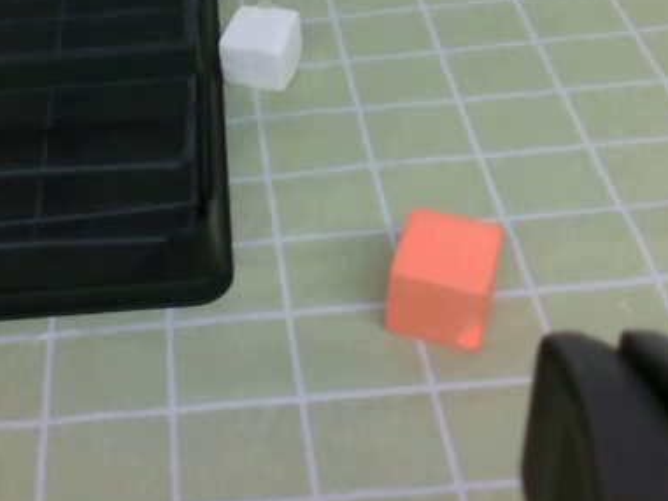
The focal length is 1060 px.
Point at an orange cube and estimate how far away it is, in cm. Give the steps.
Location: (446, 279)
Edges: (429, 343), (454, 216)
Size in pixels = sqrt((454 - 429)^2 + (343 - 216)^2) = 129 px
Real size ≈ 5.4 cm
Distance = focal length * real size / size in pixels = 1060 * 5.4 / 129 = 44.4 cm
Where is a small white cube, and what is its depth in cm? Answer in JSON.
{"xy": [258, 48], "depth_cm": 56.9}
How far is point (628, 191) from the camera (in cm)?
51.3
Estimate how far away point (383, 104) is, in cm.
57.0
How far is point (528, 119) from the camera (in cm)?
55.6
